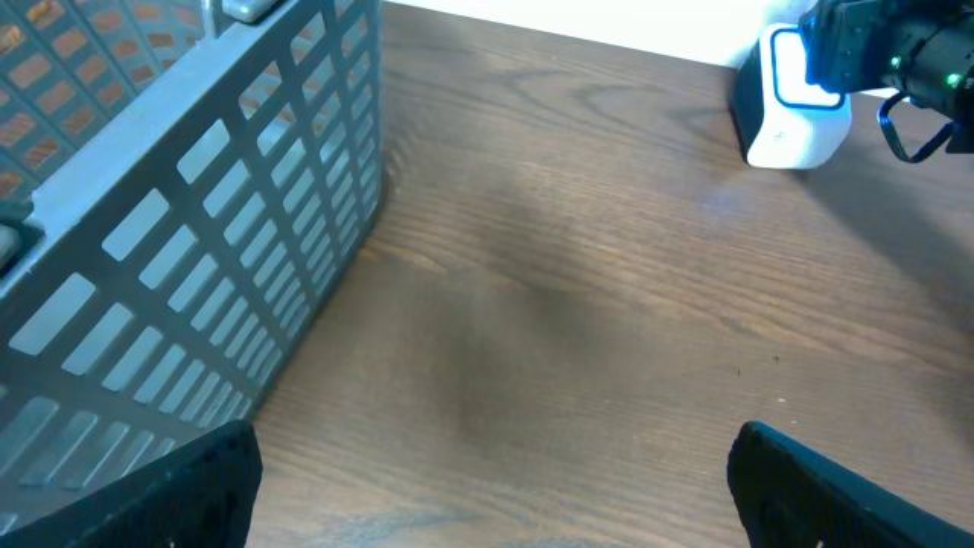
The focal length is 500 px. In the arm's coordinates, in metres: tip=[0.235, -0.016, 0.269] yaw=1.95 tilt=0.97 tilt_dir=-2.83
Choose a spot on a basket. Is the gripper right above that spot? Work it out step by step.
Basket: at (198, 197)
Where the gripper would land: (451, 520)
Error right in the picture ≈ -0.106 m
Error up in the picture ≈ 0.099 m
Picture right, in the arm's axes = (cos(yaw), sin(yaw)) = (cos(1.95), sin(1.95)) = (-0.370, 0.929)
Picture up, in the arm's axes = (-sin(yaw), cos(yaw)) = (-0.929, -0.370)
Move = error right * picture right + error up * picture up = -0.106 * (-0.370, 0.929) + 0.099 * (-0.929, -0.370) = (-0.053, -0.135) m
New position = tip + move = (0.235, -0.016) + (-0.053, -0.135) = (0.182, -0.151) m
Distance to move = sqrt((-0.053)^2 + (-0.135)^2) = 0.145 m
Lined up (within 0.02 m)? 0.145 >= 0.02, so no
